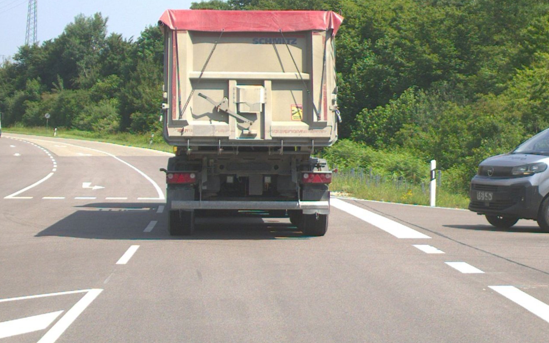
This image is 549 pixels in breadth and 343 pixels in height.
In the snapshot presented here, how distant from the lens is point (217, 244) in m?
21.0

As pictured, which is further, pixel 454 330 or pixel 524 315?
pixel 524 315

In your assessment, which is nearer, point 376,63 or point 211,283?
point 211,283

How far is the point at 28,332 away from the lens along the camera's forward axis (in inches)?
454

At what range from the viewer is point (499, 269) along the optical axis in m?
17.1

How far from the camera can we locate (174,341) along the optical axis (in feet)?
36.1

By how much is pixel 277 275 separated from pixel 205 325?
175 inches

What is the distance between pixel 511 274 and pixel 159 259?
176 inches

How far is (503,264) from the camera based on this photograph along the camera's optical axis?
17.9 metres

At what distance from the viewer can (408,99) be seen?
67324 millimetres

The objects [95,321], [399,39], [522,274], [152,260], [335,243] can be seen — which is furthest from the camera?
[399,39]

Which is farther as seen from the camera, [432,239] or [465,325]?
[432,239]

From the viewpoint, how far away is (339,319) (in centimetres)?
1235

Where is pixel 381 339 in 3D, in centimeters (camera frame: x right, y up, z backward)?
(80, -125, -1114)

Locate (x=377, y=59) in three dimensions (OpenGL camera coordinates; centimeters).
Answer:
(533, 576, -7701)

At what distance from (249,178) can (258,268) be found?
4708 mm

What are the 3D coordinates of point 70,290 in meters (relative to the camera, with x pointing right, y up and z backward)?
(-2.03, -1.18, -14.86)

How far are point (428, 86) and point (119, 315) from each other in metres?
59.2

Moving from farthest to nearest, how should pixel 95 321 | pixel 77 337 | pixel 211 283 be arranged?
pixel 211 283 → pixel 95 321 → pixel 77 337

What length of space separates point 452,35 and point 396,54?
296 centimetres

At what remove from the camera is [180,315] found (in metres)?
12.6

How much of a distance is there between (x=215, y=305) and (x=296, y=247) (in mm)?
6983

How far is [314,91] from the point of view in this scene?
69.8 ft
